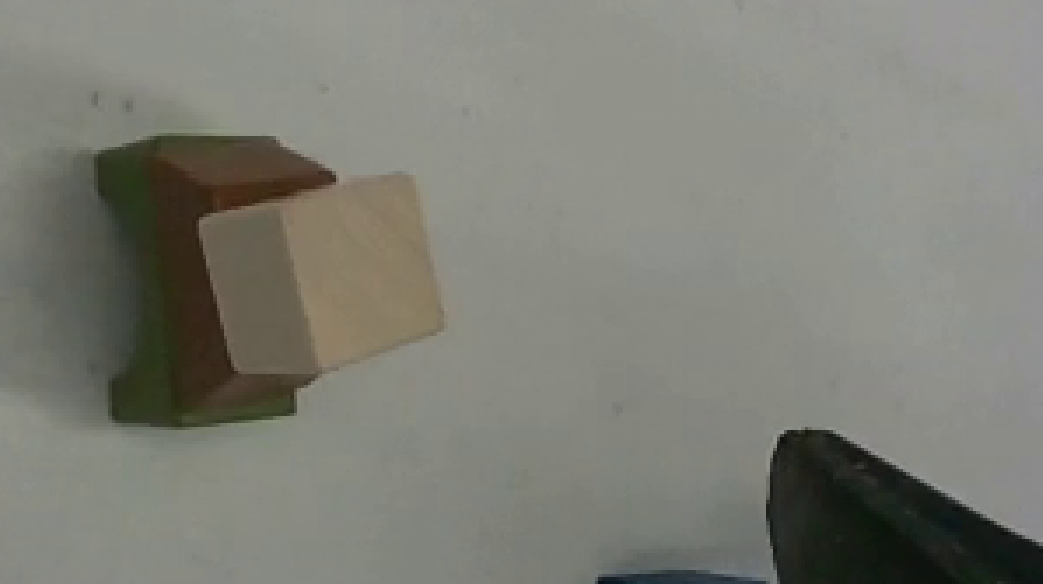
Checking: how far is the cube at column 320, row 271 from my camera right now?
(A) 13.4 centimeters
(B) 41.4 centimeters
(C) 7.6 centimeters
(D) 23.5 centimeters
D
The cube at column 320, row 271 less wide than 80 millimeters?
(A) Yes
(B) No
A
